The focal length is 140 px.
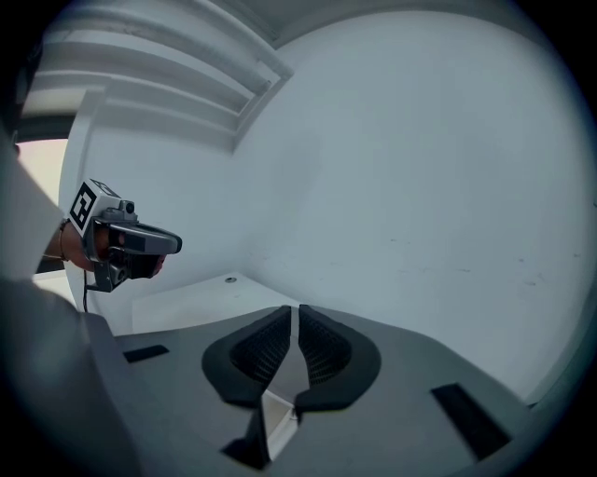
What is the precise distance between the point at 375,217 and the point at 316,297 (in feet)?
1.41

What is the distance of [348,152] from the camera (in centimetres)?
48.6

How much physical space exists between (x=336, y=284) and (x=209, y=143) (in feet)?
3.74

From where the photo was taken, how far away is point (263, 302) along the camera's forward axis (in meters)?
0.58

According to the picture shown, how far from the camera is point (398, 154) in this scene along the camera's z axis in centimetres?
38.8

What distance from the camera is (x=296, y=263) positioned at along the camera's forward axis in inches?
26.51

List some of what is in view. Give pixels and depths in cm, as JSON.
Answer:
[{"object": "fitting", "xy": [229, 278], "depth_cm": 77.2}]

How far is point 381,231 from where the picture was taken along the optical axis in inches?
17.85

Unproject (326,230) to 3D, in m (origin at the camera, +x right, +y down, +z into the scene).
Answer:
(0.118, -0.022, 0.574)

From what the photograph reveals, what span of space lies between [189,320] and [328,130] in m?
0.93

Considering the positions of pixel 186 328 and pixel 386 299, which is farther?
pixel 386 299

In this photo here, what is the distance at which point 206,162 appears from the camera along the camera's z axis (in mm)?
778

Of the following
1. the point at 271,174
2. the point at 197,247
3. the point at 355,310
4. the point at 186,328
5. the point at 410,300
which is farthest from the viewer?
the point at 197,247

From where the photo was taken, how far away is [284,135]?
0.65m

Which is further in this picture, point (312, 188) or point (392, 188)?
point (312, 188)

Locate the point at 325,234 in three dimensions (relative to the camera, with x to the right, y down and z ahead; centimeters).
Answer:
(11.5, -0.7, 57.8)

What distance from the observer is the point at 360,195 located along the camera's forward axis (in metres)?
0.48

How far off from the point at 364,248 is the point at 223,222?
91.3cm
